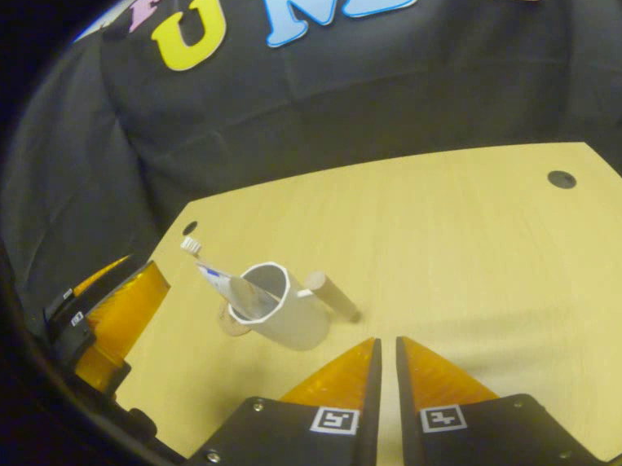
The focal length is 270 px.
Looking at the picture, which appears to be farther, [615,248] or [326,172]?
[326,172]

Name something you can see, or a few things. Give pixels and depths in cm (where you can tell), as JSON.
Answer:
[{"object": "beige handle", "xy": [332, 296], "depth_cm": 23.5}, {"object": "toothbrush", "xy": [192, 246]}, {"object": "cup", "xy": [284, 312], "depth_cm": 23.9}, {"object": "coaster", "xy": [231, 325], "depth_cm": 36.0}, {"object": "toothpaste tube", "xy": [225, 284]}]

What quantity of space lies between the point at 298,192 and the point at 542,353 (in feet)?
1.72

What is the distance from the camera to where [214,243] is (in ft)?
1.77

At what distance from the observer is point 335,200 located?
1.575ft

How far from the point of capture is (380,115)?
19.96 inches

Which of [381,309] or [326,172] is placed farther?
[326,172]

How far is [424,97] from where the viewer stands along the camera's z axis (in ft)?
1.45

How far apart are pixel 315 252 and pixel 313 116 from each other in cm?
38.0

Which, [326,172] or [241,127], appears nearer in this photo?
[326,172]

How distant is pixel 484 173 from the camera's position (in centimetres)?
37.2

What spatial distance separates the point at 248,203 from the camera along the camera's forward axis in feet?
2.00

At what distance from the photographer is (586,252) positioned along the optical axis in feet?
0.61

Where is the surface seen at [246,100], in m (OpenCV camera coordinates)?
(-0.196, -0.381, 0.596)

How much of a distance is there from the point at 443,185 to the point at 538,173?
0.18 meters

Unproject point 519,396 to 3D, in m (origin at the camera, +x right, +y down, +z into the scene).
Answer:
(0.068, 0.071, 0.054)

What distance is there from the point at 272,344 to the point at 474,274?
0.900 ft

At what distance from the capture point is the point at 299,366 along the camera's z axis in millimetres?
279
